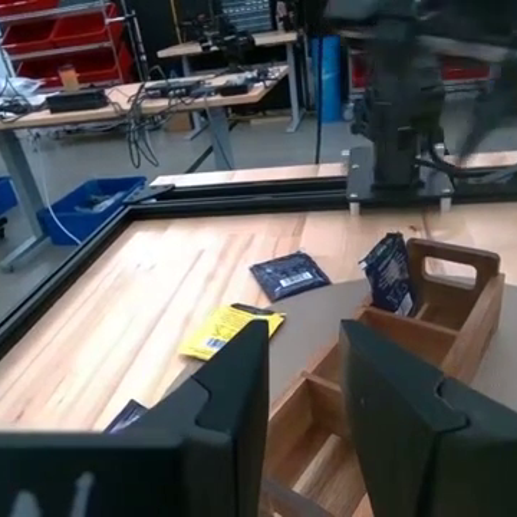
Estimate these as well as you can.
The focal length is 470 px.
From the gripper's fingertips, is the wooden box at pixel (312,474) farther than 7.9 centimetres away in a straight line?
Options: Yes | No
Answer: Yes
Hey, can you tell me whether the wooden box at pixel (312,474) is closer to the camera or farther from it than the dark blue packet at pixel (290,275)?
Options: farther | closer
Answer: closer
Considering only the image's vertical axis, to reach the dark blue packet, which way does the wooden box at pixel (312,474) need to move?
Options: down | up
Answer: up
